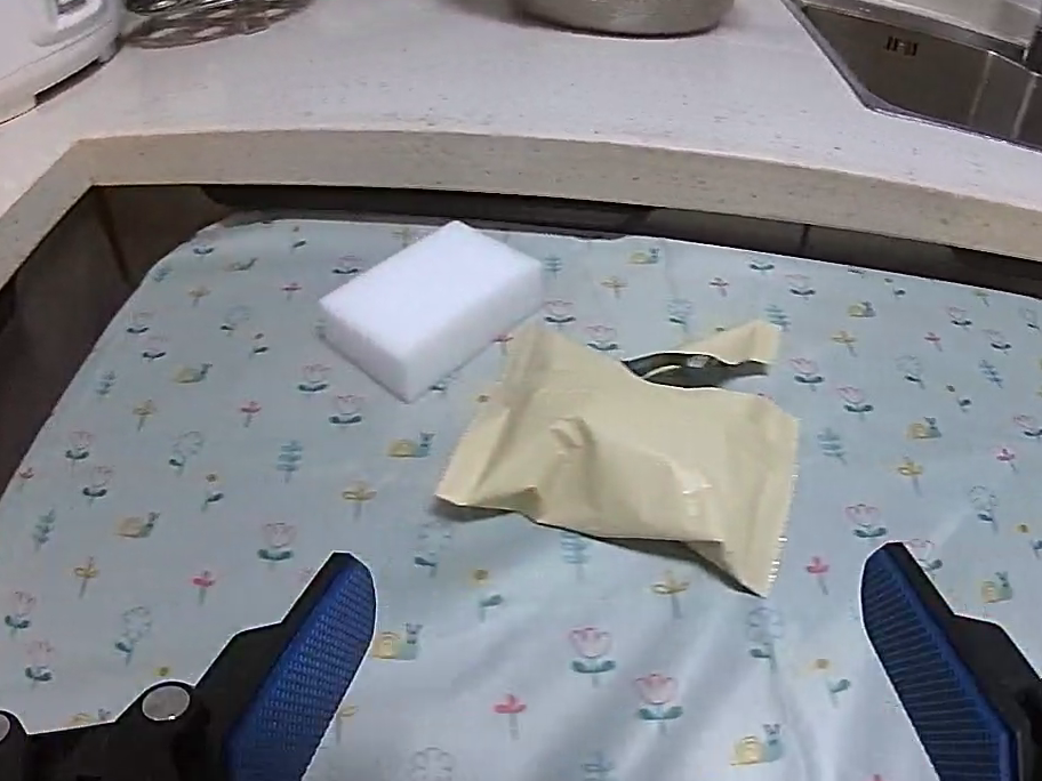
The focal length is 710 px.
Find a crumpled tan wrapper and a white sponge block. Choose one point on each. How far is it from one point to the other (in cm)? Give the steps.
Crumpled tan wrapper: pixel (634, 469), depth ≈ 26.8 cm
White sponge block: pixel (433, 308), depth ≈ 33.2 cm
Difference across the image ≈ 11.6 cm
Depth difference = 33.2 - 26.8 = 6.4 cm
Total distance = √(difference across the image² + depth difference²) = √(11.6² + 6.4²) = 13.2 cm
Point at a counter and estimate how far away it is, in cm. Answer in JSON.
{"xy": [495, 98], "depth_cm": 41.6}
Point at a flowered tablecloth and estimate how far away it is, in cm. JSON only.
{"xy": [610, 759], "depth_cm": 21.2}
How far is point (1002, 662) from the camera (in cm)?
7.6
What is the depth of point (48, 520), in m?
0.248
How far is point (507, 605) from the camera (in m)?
0.253
